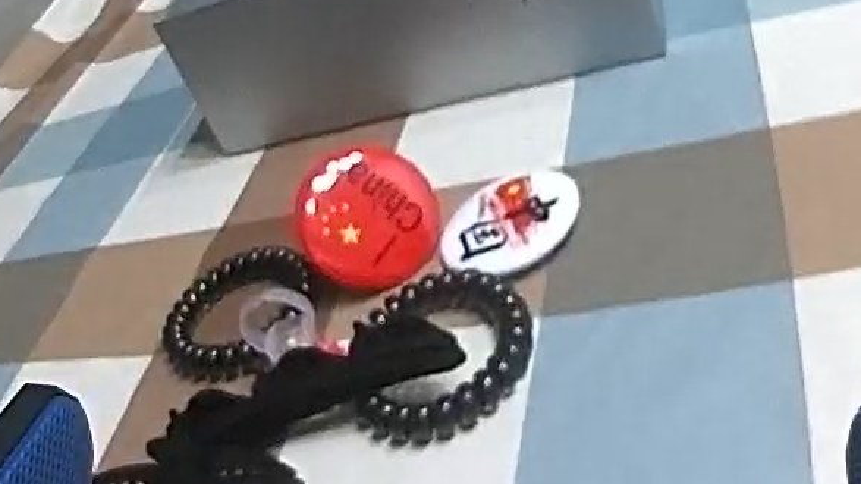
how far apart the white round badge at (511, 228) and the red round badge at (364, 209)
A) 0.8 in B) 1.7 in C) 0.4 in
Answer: B
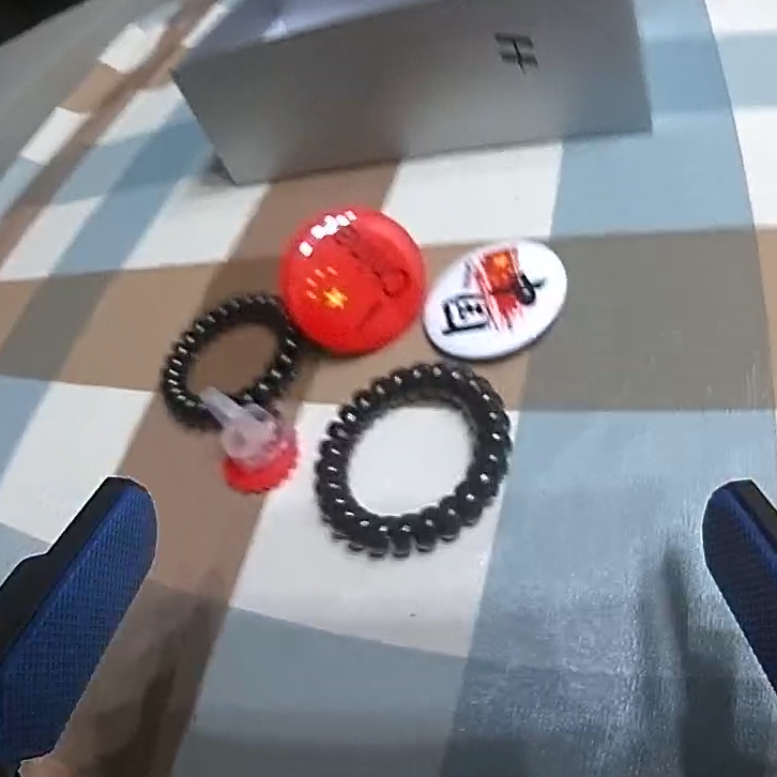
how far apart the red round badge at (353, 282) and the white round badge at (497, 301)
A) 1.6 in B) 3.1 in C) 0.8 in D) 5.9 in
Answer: A
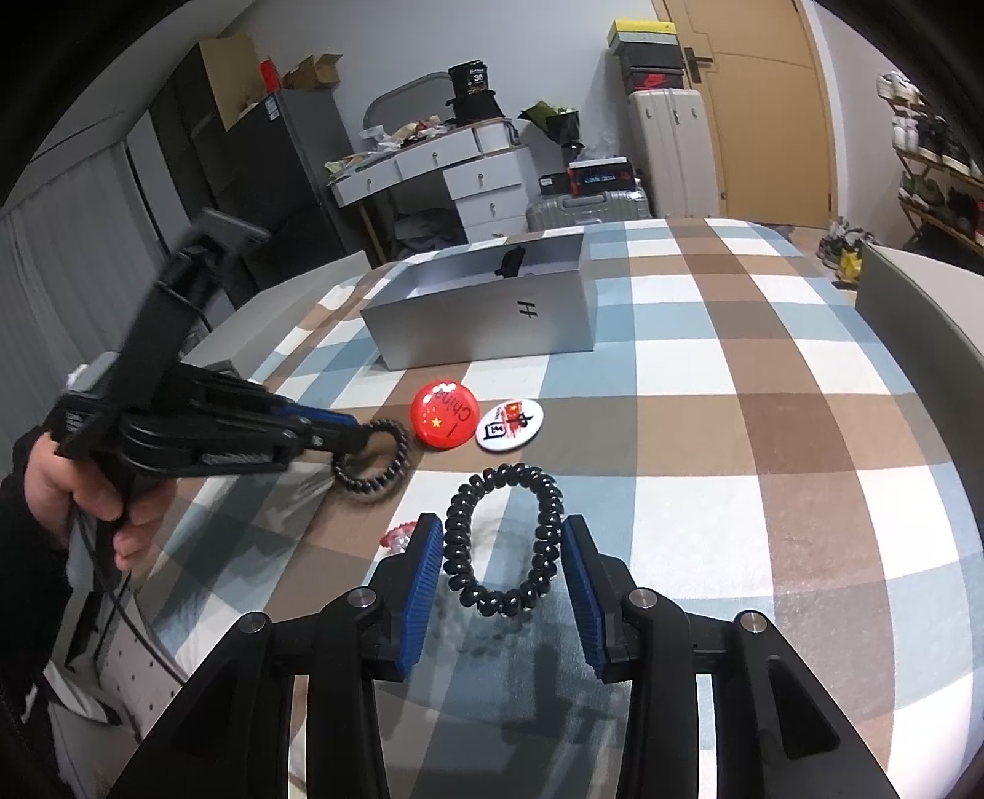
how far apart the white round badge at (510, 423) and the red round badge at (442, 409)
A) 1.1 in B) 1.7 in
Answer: B
